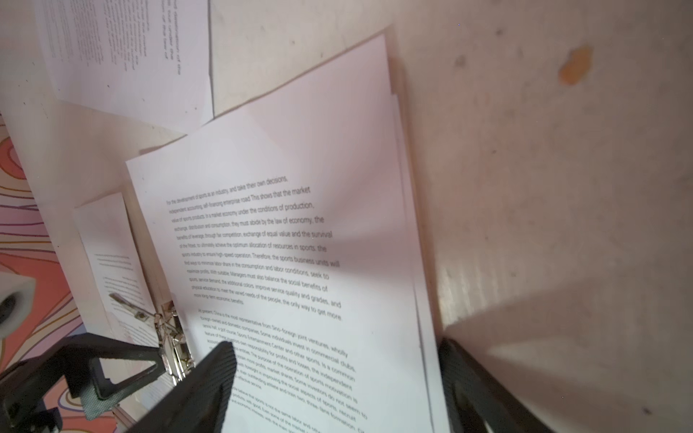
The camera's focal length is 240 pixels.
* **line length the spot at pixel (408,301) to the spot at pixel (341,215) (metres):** 0.043
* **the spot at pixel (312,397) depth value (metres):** 0.146
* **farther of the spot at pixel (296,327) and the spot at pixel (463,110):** spot at pixel (296,327)
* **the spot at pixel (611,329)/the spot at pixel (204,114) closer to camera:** spot at pixel (611,329)
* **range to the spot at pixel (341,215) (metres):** 0.106
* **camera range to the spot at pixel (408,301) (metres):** 0.099
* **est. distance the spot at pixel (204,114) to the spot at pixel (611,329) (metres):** 0.188
